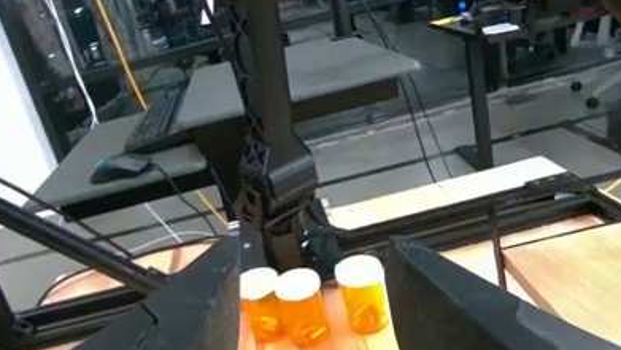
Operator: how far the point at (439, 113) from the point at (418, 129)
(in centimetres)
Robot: 28.9cm
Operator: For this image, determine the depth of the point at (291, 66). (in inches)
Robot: 47.2in
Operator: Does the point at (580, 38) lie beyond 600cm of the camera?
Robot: no
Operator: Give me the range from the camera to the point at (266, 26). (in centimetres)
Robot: 49.0cm
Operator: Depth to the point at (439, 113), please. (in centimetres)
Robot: 363.4cm
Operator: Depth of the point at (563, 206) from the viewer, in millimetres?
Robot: 636mm
